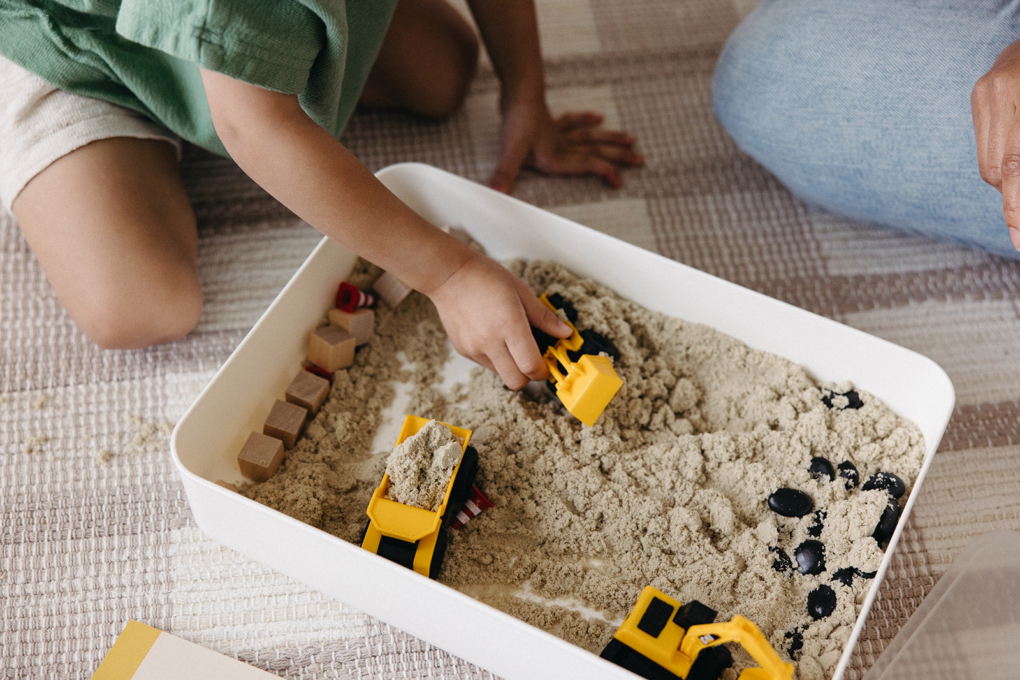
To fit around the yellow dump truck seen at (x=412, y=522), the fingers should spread 4.6 cm.
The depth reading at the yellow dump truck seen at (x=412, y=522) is 61.3 cm.
